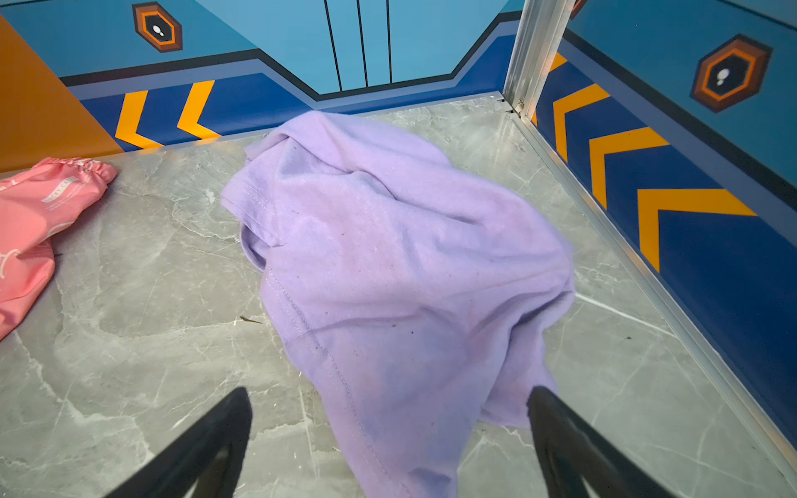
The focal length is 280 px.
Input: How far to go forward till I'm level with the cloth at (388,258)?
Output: Around 10.3 cm to go.
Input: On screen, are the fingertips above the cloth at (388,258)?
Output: No.
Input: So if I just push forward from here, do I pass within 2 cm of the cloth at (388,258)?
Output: yes
